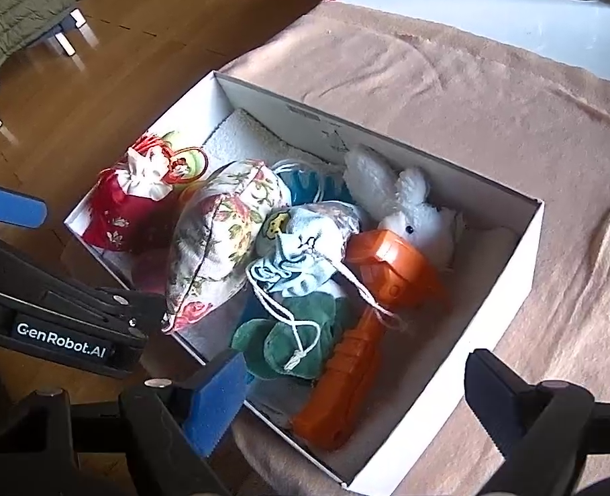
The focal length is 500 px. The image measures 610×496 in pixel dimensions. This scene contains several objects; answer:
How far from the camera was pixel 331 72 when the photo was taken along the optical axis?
57.3 cm

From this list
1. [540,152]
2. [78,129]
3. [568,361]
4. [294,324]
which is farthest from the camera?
[78,129]

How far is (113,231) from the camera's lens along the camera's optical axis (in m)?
0.39

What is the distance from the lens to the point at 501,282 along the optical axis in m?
0.26

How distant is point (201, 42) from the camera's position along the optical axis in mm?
1293

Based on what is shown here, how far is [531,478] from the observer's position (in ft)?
0.20

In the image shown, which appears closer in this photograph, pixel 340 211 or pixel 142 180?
pixel 340 211

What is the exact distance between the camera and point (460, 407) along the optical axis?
0.34 m

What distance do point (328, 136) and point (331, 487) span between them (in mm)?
273

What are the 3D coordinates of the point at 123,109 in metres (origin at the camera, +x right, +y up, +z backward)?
(-0.485, 0.363, -1.231)

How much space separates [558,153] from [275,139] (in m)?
0.27

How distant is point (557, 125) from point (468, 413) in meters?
0.29

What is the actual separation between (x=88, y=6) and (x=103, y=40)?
18.77 inches

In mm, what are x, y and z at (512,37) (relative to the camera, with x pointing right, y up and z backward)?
(245, 256, -528)

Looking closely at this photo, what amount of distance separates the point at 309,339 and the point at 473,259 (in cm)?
12.5

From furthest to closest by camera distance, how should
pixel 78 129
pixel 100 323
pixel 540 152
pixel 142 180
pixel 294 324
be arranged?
pixel 78 129, pixel 540 152, pixel 142 180, pixel 294 324, pixel 100 323

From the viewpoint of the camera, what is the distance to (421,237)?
33.0 cm

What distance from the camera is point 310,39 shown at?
62.7 centimetres

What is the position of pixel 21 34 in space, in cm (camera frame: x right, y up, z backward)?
(-94.1, 68.3, -133.7)

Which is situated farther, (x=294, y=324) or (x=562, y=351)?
(x=562, y=351)

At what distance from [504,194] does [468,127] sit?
200 mm

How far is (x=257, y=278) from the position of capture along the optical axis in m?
0.28
